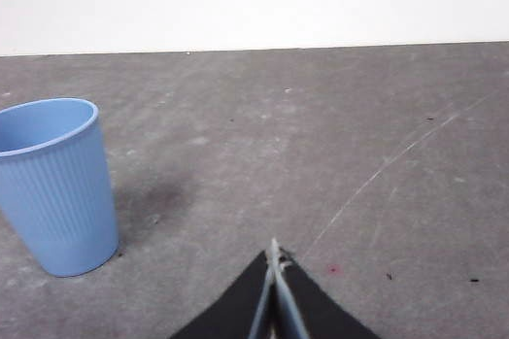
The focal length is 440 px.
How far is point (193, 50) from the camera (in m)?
0.745
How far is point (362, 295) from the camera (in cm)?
27.7
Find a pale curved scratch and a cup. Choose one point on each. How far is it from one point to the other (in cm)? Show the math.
Pale curved scratch: pixel (409, 148), depth ~ 42.4 cm
Cup: pixel (48, 188), depth ~ 23.4 cm
Difference in the image plane ~ 25.4 cm
Depth difference = 42.4 - 23.4 = 19.0 cm
Distance = sqrt(difference in the image plane**2 + depth difference**2) = sqrt(25.4**2 + 19.0**2) = 31.7 cm
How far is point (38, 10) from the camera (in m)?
0.739
